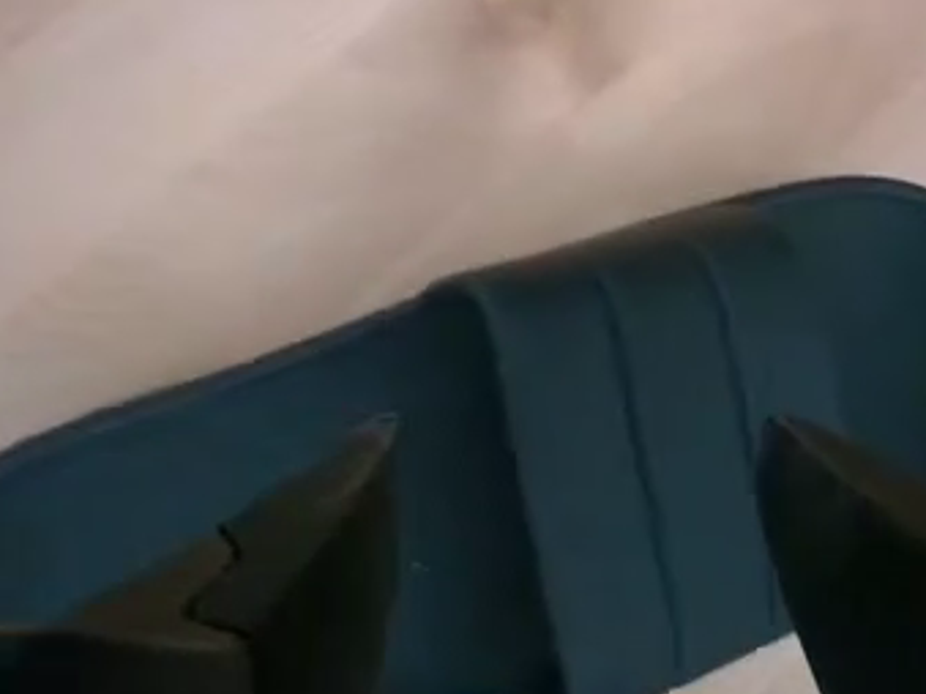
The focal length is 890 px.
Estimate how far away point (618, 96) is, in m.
0.216
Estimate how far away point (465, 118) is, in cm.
21.1
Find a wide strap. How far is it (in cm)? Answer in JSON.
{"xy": [656, 340], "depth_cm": 15.8}
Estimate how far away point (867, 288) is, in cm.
19.5
